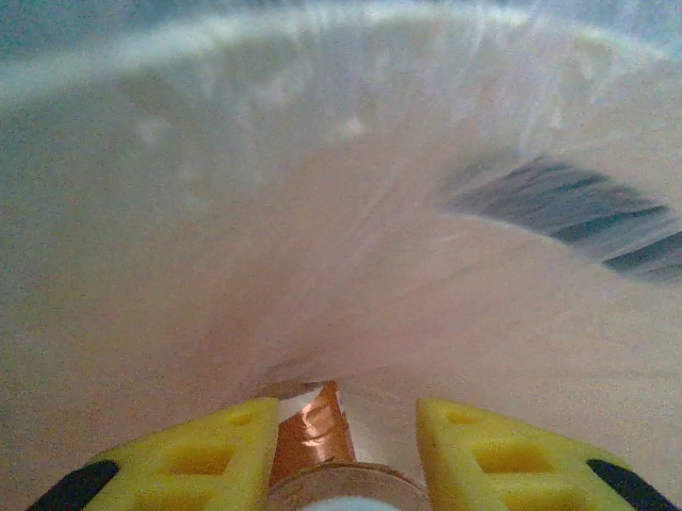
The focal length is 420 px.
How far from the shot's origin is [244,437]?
0.07 metres

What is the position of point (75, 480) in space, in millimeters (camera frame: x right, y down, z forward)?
(-37, 30, 57)

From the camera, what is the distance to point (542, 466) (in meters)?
0.06

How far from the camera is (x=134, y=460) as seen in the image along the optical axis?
0.205 ft

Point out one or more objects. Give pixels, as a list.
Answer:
- bottle (310, 427)

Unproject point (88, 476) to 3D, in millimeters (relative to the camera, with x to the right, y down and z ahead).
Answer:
(-35, 30, 58)

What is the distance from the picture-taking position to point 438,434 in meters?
0.07

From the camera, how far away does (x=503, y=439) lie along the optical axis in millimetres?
71

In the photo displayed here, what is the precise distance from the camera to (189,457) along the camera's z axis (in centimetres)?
7.0

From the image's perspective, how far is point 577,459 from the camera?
0.06 metres

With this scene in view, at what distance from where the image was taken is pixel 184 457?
0.07 metres
